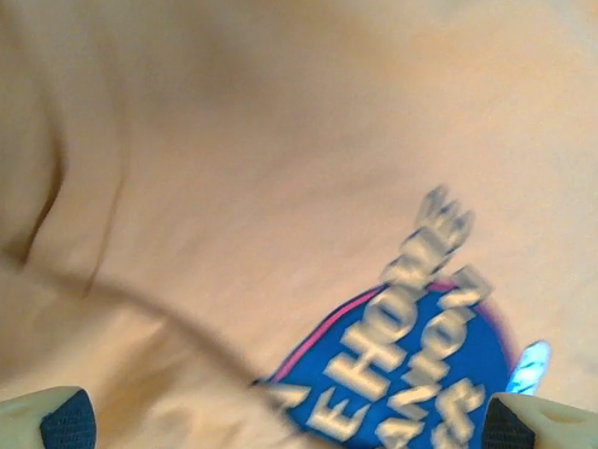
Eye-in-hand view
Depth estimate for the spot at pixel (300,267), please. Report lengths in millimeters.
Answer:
167 mm
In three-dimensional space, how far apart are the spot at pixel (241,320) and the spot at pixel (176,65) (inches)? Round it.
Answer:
3 in
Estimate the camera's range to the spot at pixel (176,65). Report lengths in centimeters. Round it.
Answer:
14 cm
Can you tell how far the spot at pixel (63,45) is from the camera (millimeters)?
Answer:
123 mm
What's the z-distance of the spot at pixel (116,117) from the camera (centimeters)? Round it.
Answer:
13 cm
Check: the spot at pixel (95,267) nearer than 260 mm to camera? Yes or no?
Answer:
Yes
